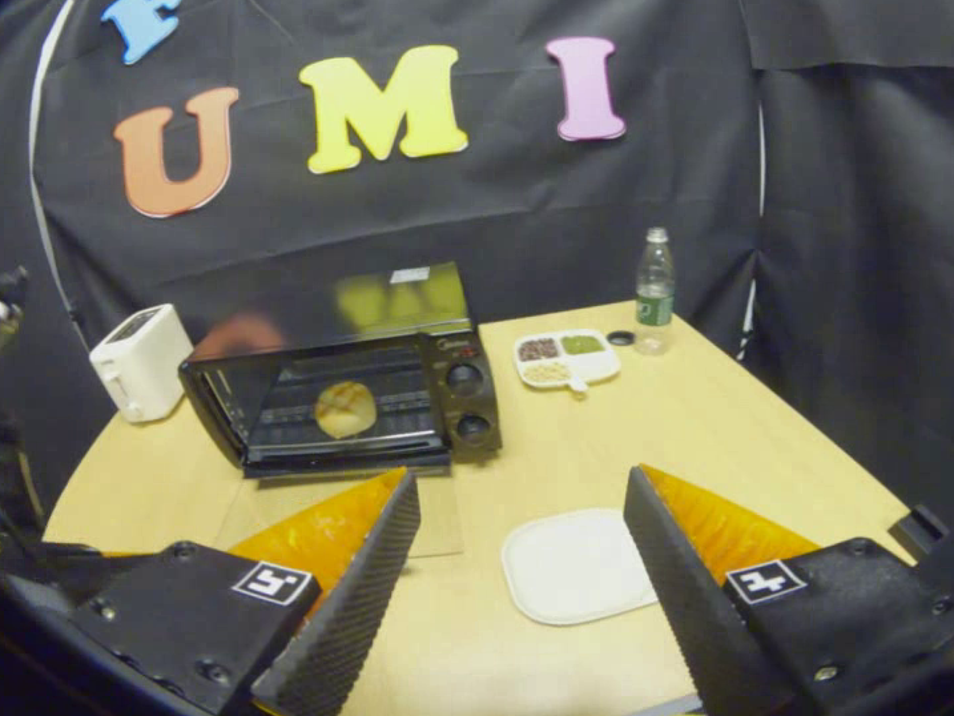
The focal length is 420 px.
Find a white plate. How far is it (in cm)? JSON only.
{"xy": [595, 366], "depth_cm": 62.0}
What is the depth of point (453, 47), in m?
0.77
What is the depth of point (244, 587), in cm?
5.5
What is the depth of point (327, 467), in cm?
45.1
